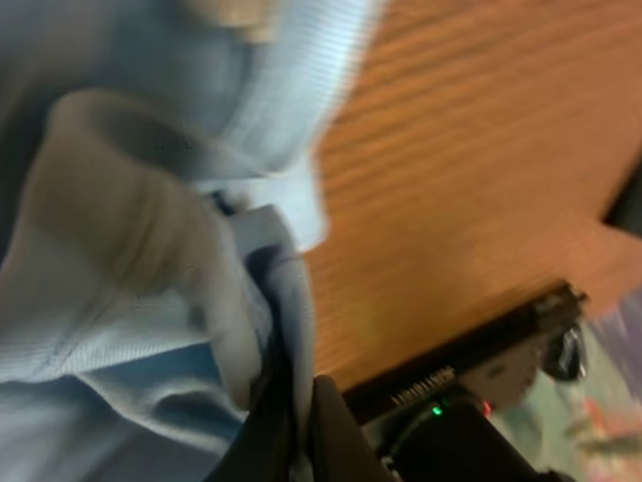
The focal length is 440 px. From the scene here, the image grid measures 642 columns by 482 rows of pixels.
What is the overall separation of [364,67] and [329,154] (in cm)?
3.6

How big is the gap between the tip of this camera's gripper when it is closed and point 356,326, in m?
0.151

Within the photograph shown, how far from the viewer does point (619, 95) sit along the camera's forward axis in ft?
0.836

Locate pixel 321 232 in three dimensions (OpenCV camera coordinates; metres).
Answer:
(0.000, -0.004, 0.200)

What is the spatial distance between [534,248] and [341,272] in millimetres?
148

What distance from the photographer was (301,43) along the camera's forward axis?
147mm

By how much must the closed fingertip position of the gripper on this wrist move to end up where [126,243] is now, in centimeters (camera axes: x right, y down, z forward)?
(-4.6, -3.4, 1.5)

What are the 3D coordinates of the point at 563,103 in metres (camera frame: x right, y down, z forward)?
(0.129, -0.073, 0.236)

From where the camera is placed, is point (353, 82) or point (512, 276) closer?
point (353, 82)

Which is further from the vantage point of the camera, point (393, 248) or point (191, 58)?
point (393, 248)

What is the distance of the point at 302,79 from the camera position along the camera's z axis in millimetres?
153

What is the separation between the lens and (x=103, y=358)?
11.9cm

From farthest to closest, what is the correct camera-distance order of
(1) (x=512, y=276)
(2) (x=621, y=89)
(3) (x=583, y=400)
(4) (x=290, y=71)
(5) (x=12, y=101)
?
(3) (x=583, y=400), (1) (x=512, y=276), (2) (x=621, y=89), (4) (x=290, y=71), (5) (x=12, y=101)

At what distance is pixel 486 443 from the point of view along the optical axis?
0.216 metres

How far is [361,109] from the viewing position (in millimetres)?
179

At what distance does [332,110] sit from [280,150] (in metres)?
0.029

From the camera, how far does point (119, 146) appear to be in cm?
12.4

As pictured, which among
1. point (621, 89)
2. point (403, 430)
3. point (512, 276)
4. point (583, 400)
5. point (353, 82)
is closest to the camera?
point (353, 82)

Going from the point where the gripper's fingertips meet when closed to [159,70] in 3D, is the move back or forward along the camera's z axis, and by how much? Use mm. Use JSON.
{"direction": "forward", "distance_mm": 34}

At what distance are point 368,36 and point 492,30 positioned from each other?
6.4cm

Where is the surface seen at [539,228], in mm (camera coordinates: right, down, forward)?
(138, -8, 281)

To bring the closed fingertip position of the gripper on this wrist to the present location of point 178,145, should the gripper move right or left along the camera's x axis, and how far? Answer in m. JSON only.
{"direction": "left", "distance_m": 0.040}

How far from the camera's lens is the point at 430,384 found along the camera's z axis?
0.829ft

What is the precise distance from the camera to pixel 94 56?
0.119 metres

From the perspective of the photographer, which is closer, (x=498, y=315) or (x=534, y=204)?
(x=534, y=204)

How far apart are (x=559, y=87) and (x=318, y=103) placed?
0.144m

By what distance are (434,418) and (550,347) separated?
0.473 feet
